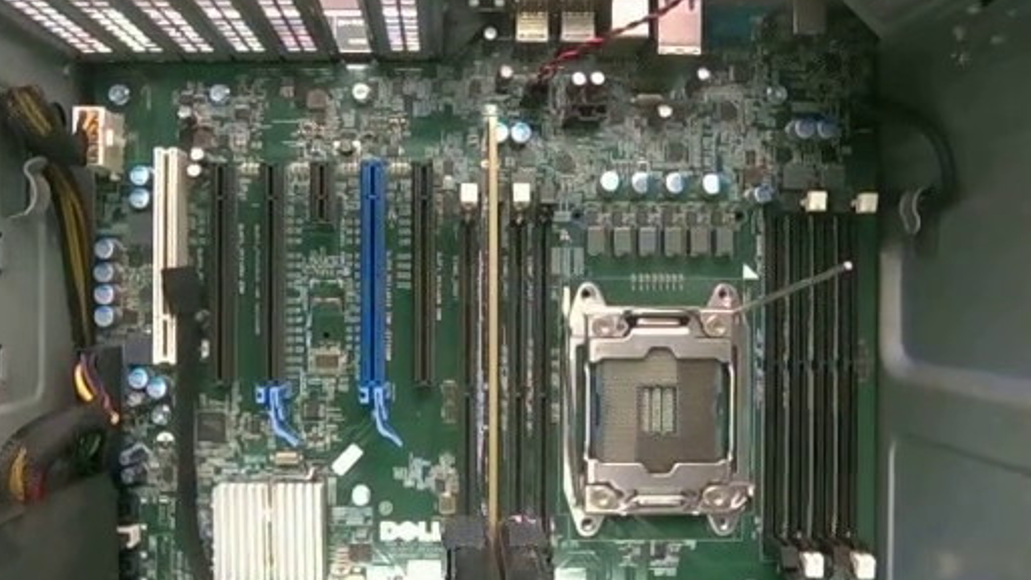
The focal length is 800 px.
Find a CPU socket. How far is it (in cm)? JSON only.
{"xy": [657, 375], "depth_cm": 32.2}
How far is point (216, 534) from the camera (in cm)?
31.5
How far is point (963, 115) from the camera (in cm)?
27.6
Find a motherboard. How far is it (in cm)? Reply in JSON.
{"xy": [639, 411], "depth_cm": 32.2}
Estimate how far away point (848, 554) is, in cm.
30.7
